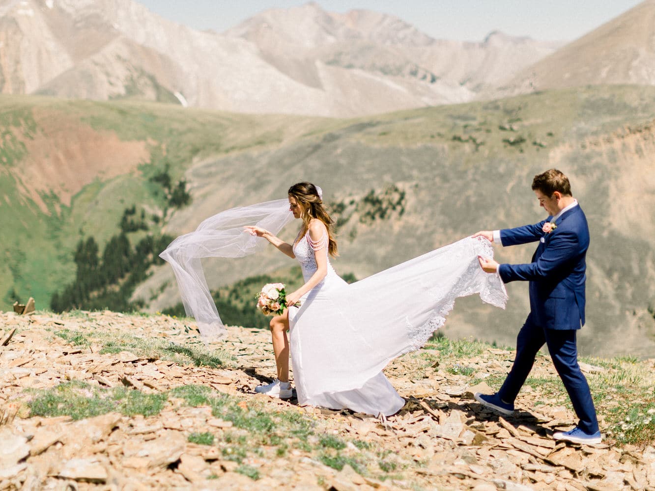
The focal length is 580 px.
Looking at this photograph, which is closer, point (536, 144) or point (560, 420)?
point (560, 420)

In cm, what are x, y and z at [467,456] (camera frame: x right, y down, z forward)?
(159, 240, 658)

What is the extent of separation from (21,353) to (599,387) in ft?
29.0

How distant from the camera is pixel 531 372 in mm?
10381

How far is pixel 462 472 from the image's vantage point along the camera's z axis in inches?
238

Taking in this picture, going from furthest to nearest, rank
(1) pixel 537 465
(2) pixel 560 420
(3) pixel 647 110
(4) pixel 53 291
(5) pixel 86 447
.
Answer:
(4) pixel 53 291
(3) pixel 647 110
(2) pixel 560 420
(1) pixel 537 465
(5) pixel 86 447

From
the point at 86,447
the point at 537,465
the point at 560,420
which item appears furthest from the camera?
the point at 560,420

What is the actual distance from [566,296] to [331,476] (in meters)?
3.51

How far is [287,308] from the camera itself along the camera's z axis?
7.71 meters

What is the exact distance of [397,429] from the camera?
23.8 feet

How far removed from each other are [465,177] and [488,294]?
52.4 metres

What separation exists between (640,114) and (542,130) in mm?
9296

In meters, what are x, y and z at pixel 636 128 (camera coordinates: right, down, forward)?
(29.93, -11.35, 56.12)

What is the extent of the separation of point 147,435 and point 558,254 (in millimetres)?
4855

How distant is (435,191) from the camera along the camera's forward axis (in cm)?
5839

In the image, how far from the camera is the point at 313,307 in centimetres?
766

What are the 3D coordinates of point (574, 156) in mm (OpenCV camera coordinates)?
(23624, -8496, 55467)

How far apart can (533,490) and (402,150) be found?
198 ft

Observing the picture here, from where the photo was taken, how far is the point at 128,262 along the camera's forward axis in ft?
245

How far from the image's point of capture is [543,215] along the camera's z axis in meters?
50.5

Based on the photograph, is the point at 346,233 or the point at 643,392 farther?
the point at 346,233

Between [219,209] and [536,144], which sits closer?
[536,144]

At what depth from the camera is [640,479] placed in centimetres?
646
